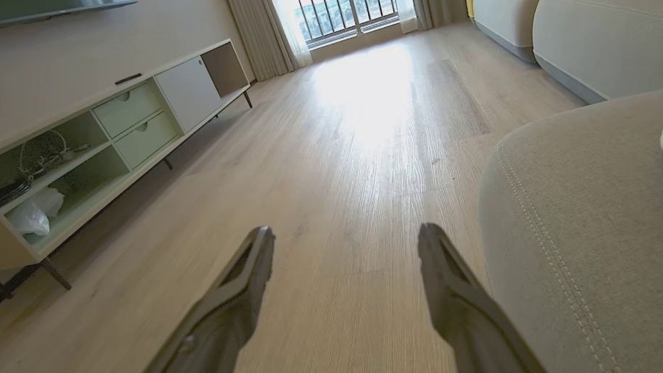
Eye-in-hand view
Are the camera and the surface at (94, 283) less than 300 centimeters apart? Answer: yes
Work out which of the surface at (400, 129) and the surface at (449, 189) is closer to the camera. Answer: Of the surface at (400, 129) and the surface at (449, 189), the lower depth value goes to the surface at (449, 189).
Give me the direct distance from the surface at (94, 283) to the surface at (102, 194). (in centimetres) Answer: The distance from the surface at (94, 283) to the surface at (102, 194) is 39 centimeters.
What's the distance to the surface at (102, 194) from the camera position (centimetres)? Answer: The depth at the surface at (102, 194) is 145 centimeters.
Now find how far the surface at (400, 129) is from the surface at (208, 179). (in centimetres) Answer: The real-world distance between the surface at (208, 179) and the surface at (400, 129) is approximately 92 centimeters.
